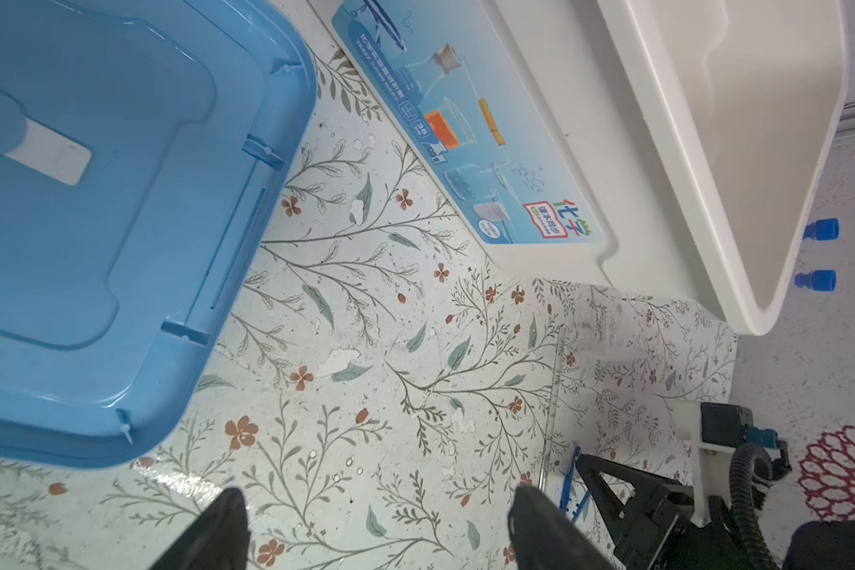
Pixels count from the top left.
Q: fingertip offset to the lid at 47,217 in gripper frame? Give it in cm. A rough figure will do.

left: 15 cm / up: 4 cm / forward: 11 cm

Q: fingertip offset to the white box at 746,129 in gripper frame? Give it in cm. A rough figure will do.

right: 27 cm / up: 6 cm / forward: 24 cm

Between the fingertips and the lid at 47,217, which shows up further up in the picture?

the lid at 47,217

